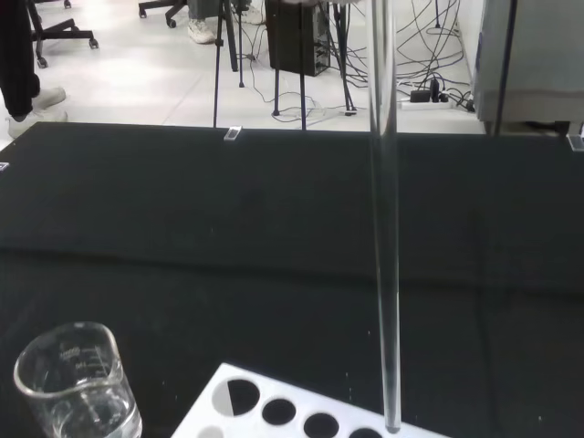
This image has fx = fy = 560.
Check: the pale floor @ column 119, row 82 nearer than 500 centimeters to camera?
yes
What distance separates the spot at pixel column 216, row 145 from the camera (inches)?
33.4 inches
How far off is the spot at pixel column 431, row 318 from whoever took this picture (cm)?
53.4 centimeters
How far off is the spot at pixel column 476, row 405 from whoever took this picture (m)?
0.454 meters
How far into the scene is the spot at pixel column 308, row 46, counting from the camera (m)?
2.848 meters
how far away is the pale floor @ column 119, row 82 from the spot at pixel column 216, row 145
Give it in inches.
96.4 inches
